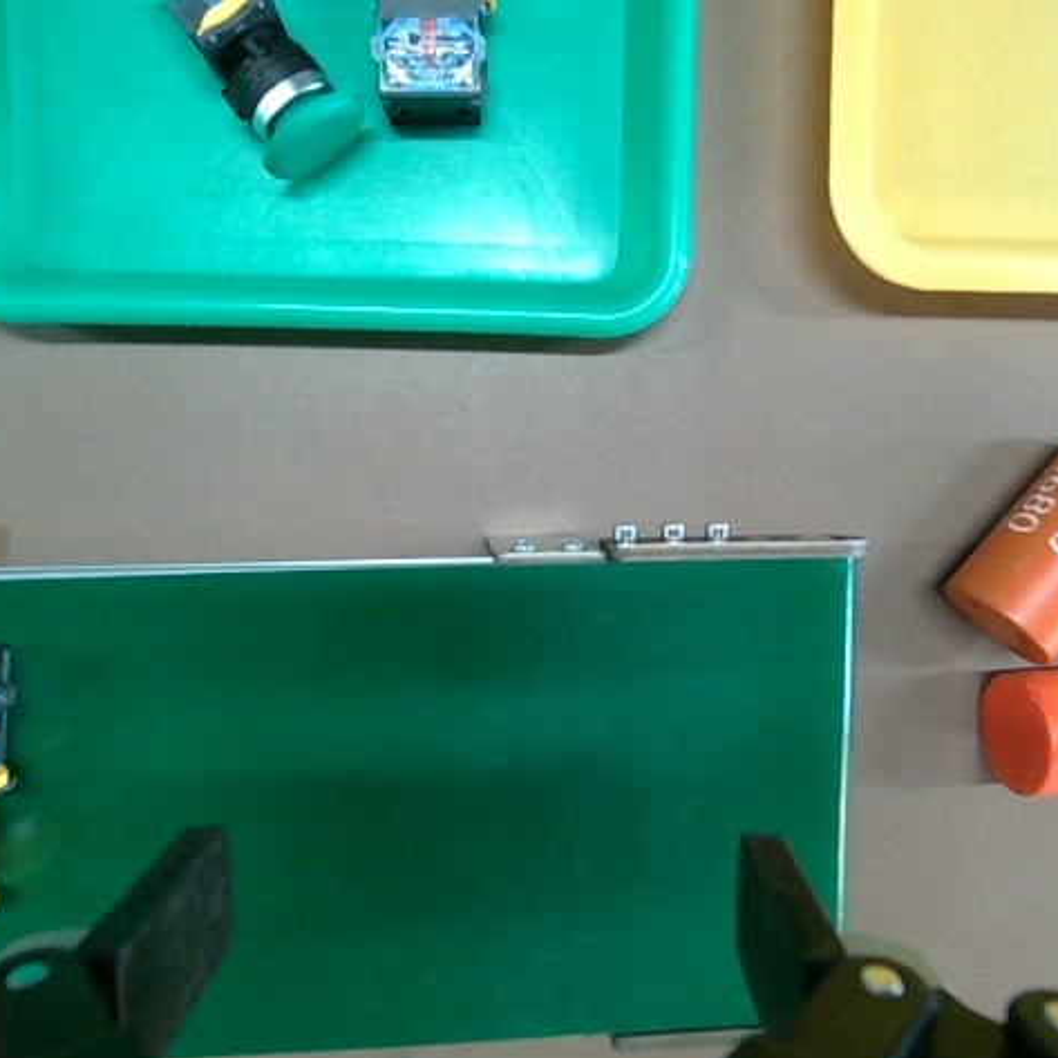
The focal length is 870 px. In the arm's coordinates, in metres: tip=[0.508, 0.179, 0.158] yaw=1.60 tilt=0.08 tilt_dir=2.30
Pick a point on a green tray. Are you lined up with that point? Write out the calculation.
Green tray: at (88, 189)
Spot straight below the gripper: (490, 722)
Gap right in the picture ~ -0.136 m
Gap up in the picture ~ 0.175 m
Picture right, in the arm's axes = (cos(yaw), sin(yaw)) = (cos(1.60), sin(1.60)) = (-0.029, 1.000)
Picture up, in the arm's axes = (-sin(yaw), cos(yaw)) = (-1.000, -0.029)
Move = gap right * picture right + gap up * picture up = -0.136 * (-0.029, 1.000) + 0.175 * (-1.000, -0.029) = (-0.171, -0.141) m
Target = tip + move = (0.508, 0.179) + (-0.171, -0.141) = (0.337, 0.038) m
Length of the move = sqrt((-0.171)**2 + (-0.141)**2) = 0.222 m
Lined up (within 0.02 m)? 0.222 >= 0.02, so no
